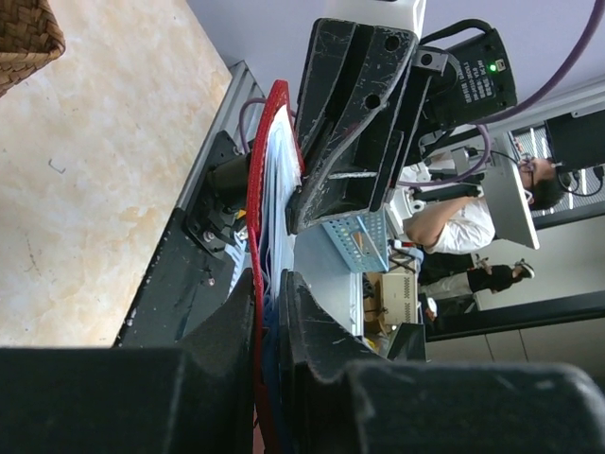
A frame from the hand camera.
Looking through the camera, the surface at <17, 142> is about 295 mm away.
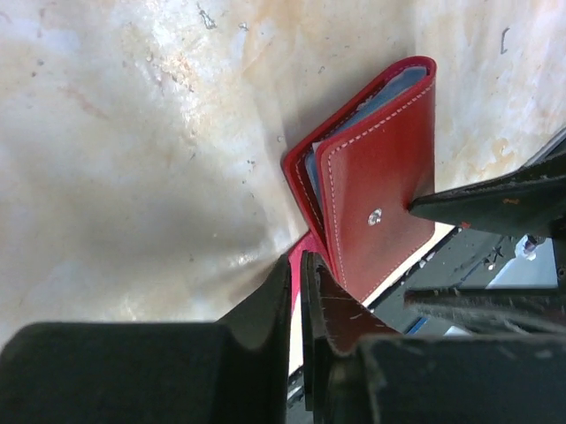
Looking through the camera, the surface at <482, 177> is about 270 mm away.
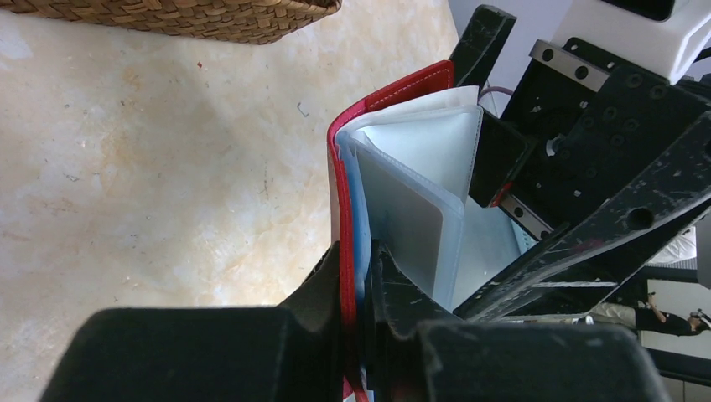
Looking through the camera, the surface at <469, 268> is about 620 mm away.
